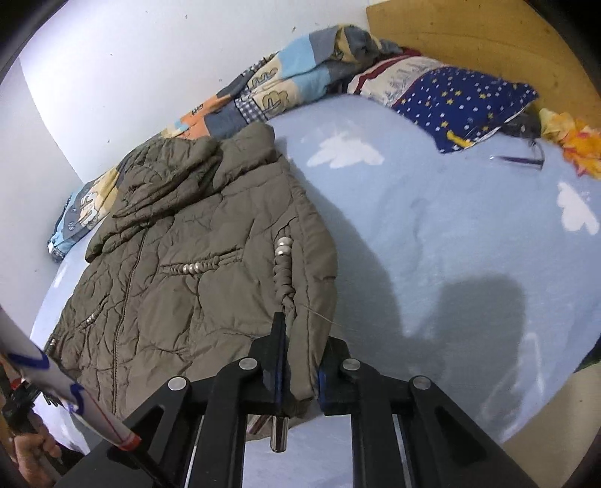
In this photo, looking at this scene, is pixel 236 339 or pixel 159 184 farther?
pixel 159 184

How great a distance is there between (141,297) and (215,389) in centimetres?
23.6

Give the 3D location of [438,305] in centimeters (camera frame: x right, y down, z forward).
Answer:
(11.7, 3.8, 16.2)

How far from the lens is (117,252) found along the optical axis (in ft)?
1.12

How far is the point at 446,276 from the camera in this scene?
175 millimetres

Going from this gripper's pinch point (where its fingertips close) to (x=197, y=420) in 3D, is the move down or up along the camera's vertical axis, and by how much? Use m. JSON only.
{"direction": "down", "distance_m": 0.019}

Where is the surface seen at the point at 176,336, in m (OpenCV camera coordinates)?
(-0.109, 0.070, 0.180)

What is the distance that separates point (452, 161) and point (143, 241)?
514 mm

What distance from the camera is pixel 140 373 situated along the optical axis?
0.16 m

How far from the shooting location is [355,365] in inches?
3.00

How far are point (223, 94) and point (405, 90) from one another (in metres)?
0.62

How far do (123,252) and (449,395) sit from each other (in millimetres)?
483

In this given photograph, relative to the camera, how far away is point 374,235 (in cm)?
22.8

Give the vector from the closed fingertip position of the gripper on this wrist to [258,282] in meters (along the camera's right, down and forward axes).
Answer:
(-0.033, -0.017, 0.058)

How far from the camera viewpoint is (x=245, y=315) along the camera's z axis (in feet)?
0.56

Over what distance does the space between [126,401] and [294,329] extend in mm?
205

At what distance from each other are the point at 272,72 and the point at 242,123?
23.3 centimetres

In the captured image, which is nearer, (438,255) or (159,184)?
(438,255)

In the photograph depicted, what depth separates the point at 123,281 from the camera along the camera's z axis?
271mm

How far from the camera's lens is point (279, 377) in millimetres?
75

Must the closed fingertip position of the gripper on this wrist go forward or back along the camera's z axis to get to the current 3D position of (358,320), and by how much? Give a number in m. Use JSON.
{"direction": "forward", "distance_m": 0.049}

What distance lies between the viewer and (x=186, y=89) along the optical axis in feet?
2.71

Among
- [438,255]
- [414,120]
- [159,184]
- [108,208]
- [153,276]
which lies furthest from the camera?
[108,208]

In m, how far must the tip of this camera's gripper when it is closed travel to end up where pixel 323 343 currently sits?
0.04

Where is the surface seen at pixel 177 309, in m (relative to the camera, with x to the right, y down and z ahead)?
(-0.116, 0.049, 0.200)

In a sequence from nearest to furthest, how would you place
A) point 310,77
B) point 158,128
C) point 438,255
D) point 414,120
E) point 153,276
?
1. point 438,255
2. point 153,276
3. point 414,120
4. point 310,77
5. point 158,128

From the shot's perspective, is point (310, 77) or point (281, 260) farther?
point (310, 77)
